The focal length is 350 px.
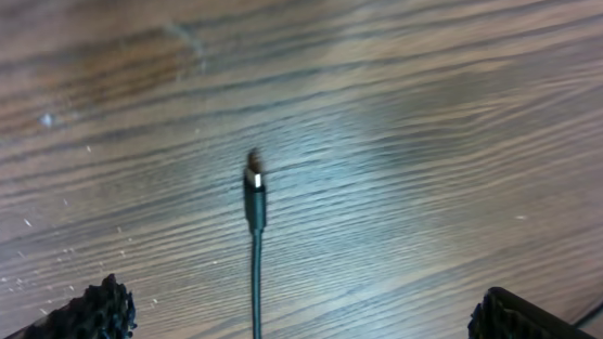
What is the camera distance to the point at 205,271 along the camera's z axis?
176mm

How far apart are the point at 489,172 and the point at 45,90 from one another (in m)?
0.182

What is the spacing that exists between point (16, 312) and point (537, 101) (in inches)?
10.32

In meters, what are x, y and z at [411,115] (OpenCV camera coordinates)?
(0.044, -0.022, 0.141)

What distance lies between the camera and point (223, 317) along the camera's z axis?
0.648ft

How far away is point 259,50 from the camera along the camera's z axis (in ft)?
0.396

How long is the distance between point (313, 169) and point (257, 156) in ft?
0.080

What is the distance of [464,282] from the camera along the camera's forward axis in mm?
205

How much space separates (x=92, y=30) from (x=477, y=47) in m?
0.132

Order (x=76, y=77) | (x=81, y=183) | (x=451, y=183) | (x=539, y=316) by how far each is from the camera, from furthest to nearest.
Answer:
(x=451, y=183), (x=81, y=183), (x=76, y=77), (x=539, y=316)

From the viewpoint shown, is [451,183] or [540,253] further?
[540,253]

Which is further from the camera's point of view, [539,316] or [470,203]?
[470,203]

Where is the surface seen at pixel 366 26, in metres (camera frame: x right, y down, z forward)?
(0.022, -0.049, 0.120)

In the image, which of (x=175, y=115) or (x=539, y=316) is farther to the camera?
(x=175, y=115)

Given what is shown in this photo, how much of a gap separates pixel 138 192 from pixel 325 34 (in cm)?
9.7

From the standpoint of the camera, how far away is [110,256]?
0.163 m

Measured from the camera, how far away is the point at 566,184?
172 millimetres

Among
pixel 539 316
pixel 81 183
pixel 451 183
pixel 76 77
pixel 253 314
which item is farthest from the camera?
pixel 253 314

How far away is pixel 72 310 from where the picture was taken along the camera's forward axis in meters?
0.076

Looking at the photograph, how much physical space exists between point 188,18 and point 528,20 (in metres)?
0.119

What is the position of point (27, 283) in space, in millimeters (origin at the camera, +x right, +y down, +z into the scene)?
(-129, 54, 167)

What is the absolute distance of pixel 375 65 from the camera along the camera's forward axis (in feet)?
0.420

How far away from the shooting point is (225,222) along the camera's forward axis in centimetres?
16.0
